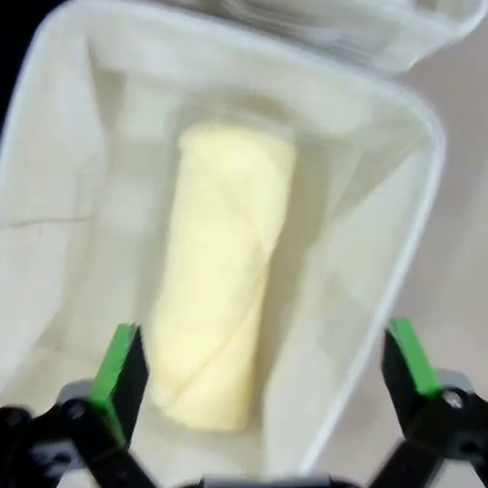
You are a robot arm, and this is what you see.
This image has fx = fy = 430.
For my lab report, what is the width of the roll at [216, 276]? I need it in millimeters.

70 millimeters.

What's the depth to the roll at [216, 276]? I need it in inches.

10.7 inches.

